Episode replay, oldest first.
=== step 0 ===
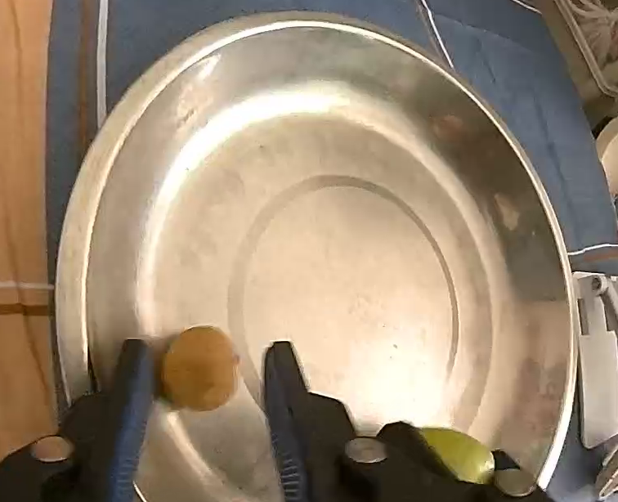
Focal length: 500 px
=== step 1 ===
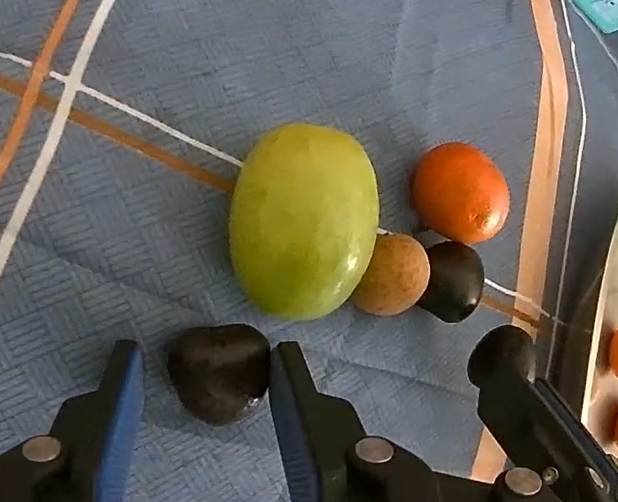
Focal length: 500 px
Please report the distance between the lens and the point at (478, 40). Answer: Roughly 20.9 centimeters.
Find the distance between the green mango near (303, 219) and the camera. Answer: Roughly 11.7 centimeters.
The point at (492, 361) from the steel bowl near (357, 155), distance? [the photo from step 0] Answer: Roughly 11.9 centimeters.
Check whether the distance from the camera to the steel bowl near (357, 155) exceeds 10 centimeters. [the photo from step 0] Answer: Yes.
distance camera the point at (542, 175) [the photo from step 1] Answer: Roughly 22.8 centimeters.
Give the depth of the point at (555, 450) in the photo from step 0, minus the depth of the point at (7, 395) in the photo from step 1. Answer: 9.8 centimeters.
